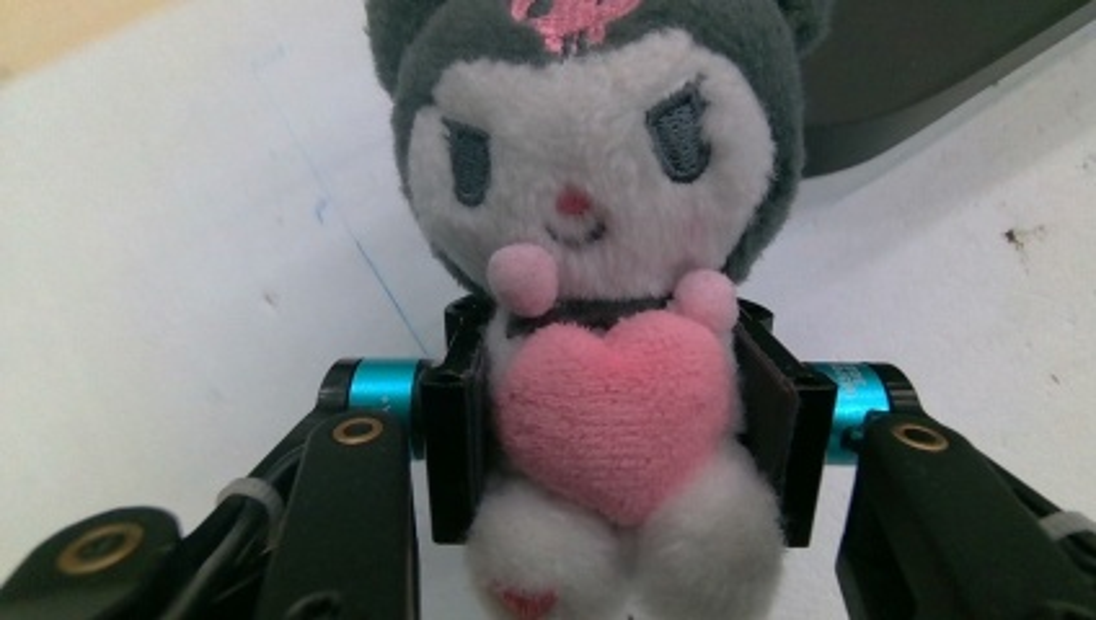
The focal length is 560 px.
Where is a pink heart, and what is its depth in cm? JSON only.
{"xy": [613, 401], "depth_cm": 6.5}
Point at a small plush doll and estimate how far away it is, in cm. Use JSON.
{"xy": [598, 114], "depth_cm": 5.8}
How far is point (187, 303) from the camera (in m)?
0.18
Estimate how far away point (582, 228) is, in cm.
6.2
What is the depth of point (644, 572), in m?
0.07
